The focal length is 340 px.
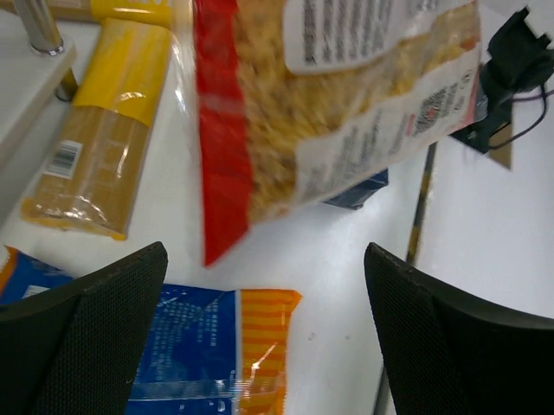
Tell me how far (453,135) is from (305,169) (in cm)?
44.8

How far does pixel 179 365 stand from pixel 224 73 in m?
0.227

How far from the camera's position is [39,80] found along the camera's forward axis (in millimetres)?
301

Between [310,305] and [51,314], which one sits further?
[310,305]

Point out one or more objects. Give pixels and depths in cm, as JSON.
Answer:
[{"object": "blue-and-orange bag", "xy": [199, 354], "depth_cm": 27.2}, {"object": "silver shelf leg", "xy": [39, 26], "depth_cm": 29.1}]

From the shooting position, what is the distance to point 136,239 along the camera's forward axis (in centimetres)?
33.7

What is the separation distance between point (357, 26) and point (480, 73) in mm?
483

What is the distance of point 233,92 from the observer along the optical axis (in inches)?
5.22

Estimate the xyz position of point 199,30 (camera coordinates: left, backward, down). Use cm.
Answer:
(2.8, -12.1, -6.5)

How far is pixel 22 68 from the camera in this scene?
0.987 ft

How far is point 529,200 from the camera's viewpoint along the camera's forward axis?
1.663 ft

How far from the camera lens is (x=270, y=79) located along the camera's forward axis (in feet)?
0.435

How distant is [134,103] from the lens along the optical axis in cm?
36.7

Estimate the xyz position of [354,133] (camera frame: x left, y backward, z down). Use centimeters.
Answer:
(-3.6, -15.9, -3.6)

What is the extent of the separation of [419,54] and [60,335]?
0.559 ft

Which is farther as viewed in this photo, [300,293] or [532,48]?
[532,48]

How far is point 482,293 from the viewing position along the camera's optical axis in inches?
16.50

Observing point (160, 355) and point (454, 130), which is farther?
point (160, 355)
